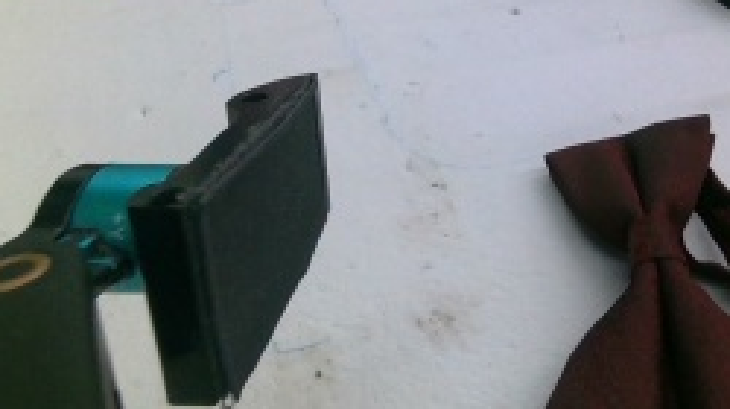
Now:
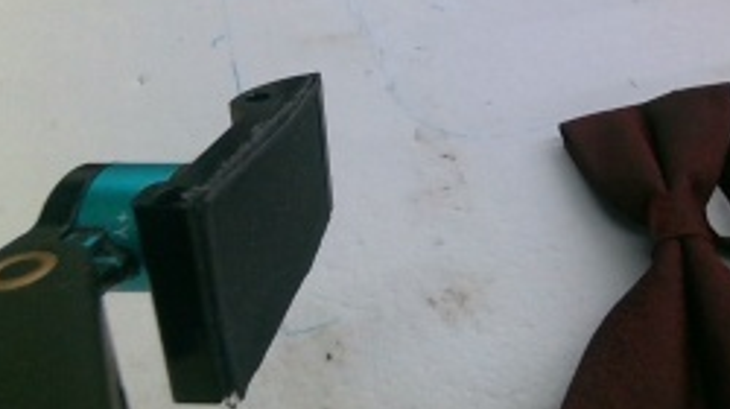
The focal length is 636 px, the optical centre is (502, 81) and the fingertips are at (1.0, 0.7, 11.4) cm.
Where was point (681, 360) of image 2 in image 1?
[656, 376]
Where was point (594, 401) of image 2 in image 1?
out of view
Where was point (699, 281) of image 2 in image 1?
[674, 301]
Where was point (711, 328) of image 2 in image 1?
[684, 345]
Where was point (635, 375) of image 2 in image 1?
[610, 388]
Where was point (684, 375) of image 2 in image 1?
[658, 390]
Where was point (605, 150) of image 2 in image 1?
[588, 179]
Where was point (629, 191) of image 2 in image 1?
[609, 217]
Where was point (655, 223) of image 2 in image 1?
[632, 247]
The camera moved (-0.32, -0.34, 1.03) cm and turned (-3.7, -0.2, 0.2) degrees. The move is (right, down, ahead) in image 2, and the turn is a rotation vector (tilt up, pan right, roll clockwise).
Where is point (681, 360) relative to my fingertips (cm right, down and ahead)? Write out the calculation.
Match in image 1: (656, 376)
Lens distortion: small
Corrected for the turn = (656, 376) rotated by (3.7, 0.2, -0.2) degrees = (655, 327)
Shift in y = 327 - 360 = -33 px
Pixels from centre = 327 - 81 = 246 px
Depth = (focal length · move down - pixels from centre · move ahead) / shift = (636 · (-0.34) - 246 · 1.03) / (-33) = (-216.24 - 253.38) / (-33) = -469.62 / (-33) = 14.2 cm
Right of the camera = (x - centre x) · depth / focal length = (681 - 502) · 14.2 / 636 = 4.0 cm
Down from the camera = (y - centre y) · depth / focal length = (360 - 81) · 14.2 / 636 = 6.2 cm
Offset = (right, down, depth) - fingertips = (4.0, 6.2, 14.2) - (1.0, 0.7, 11.4) = (3.0, 5.5, 2.8) cm
Is that point where the fingertips would close? no
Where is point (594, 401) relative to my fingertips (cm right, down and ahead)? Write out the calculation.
Match in image 1: out of view, so can't triangulate
Depth by eye ≈ 14.0 cm
Right of the camera = (x - centre x) · depth / focal length = (594 - 502) · 14.0 / 636 = 2.0 cm
Down from the camera = (y - centre y) · depth / focal length = (401 - 81) · 14.0 / 636 = 7.0 cm
Offset = (right, down, depth) - fingertips = (2.0, 7.0, 14.0) - (1.0, 0.7, 11.4) = (1.0, 6.3, 2.6) cm
Is that point where the fingertips would close? no
